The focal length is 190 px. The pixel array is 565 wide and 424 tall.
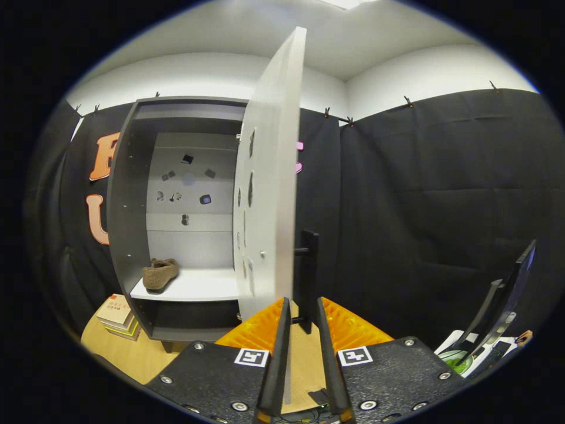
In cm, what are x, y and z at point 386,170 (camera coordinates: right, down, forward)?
(56.5, -26.9, 92.5)

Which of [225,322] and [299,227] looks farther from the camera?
[299,227]

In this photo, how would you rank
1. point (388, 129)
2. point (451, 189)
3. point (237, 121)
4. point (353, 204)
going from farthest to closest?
1. point (353, 204)
2. point (388, 129)
3. point (451, 189)
4. point (237, 121)

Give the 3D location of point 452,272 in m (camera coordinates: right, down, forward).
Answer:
(0.722, 0.295, 0.546)

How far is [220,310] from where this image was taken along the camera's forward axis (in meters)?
0.614

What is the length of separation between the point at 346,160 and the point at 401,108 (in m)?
0.548

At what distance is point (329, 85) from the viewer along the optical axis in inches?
49.50

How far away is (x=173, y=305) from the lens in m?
0.590

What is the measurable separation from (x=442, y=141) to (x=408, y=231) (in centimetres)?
54.1

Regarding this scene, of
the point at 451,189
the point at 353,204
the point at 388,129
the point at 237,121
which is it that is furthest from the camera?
the point at 353,204

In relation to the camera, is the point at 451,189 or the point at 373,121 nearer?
the point at 451,189

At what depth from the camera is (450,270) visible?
0.557 metres

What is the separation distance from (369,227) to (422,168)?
0.485 m

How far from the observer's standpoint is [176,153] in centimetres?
65.3

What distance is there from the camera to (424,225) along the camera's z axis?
714 mm

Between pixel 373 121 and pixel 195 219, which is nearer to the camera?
pixel 195 219

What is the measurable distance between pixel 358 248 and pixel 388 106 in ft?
3.636

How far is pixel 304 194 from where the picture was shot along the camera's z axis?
1.135 metres

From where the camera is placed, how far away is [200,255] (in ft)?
2.265

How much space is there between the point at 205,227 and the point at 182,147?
1.245ft

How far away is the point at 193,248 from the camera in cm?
67.9

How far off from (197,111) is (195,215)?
43.1 cm

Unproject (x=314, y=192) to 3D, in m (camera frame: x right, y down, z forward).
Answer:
(0.193, -0.134, 1.154)
